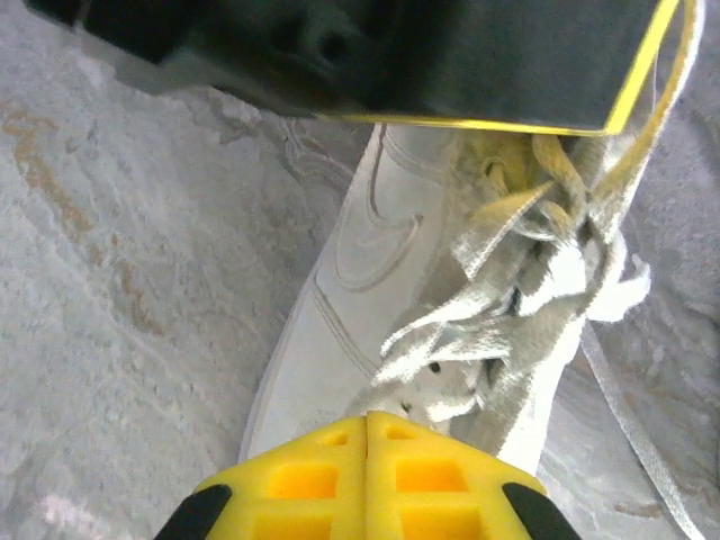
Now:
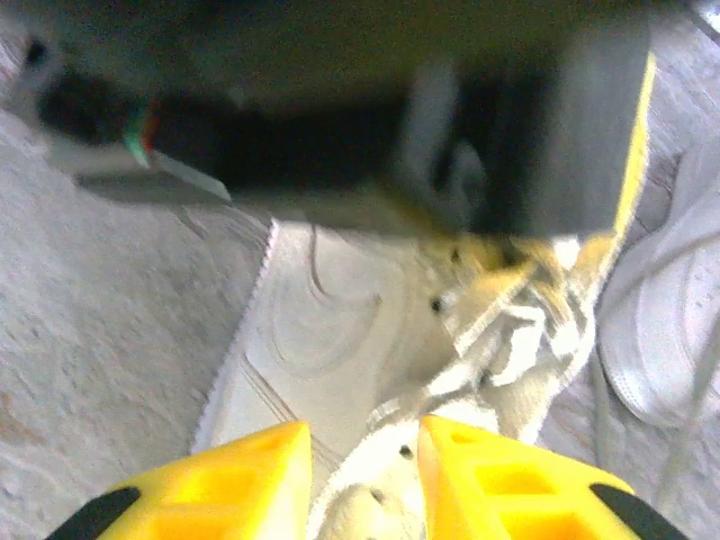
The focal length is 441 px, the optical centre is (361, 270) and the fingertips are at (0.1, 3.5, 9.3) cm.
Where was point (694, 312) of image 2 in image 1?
out of view
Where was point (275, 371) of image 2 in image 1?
[332, 288]
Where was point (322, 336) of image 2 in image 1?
[372, 255]
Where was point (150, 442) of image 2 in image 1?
[239, 350]
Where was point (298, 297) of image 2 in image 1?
[358, 220]
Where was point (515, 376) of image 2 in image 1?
[538, 303]
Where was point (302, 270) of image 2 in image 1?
[363, 196]
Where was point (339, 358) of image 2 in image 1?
[383, 274]
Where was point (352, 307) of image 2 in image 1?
[399, 226]
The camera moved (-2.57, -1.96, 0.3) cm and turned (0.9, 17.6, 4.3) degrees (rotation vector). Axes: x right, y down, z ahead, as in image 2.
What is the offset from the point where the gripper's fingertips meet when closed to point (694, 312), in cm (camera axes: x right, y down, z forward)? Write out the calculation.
Match in image 1: out of view, so can't triangulate
Depth by eye ≈ 22.8 cm
Right of the camera ≈ 17.5 cm
Down from the camera ≈ 2.2 cm
From the fingertips = (right, down, depth) - fingertips = (17.5, 2.2, 22.8) - (0.1, 3.5, 9.3) = (17.4, -1.3, 13.5) cm
Between the fingers? no
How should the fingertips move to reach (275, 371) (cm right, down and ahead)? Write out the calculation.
Match in image 1: (332, 288)
Lens distortion: small
Without the rotation = (332, 288) rotated by (-0.9, -17.6, -4.3) degrees = (190, 304)
Parallax in x = 190 - 275 = -85 px
Pixels from centre = 190 - 361 = -171 px
Depth = (focal length * move right - pixels from centre * move ahead) / parallax = (441 * (-2.57) - (-171) * 0.3) / (-85) = (-1133.37 - (-51.3)) / (-85) = -1082.07 / (-85) = 12.7 cm
Right of the camera = (x - centre x) * depth / focal length = (275 - 361) * 12.7 / 441 = -2.5 cm
Down from the camera = (y - centre y) * depth / focal length = (371 - 270) * 12.7 / 441 = 2.9 cm
From the fingertips = (right, down, depth) - fingertips = (-2.5, 2.9, 12.7) - (0.1, 3.5, 9.3) = (-2.6, -0.6, 3.4) cm
Between the fingers? no
